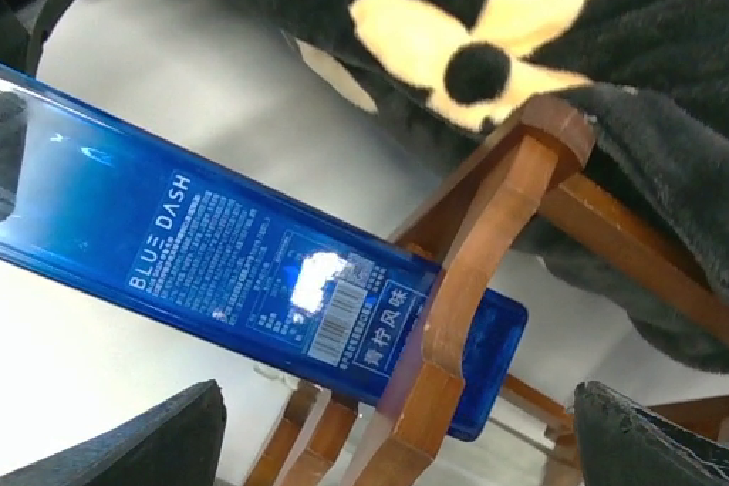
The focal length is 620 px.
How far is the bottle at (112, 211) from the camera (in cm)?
21.0
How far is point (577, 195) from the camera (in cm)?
23.8
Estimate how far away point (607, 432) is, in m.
0.124
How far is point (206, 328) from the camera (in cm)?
21.4
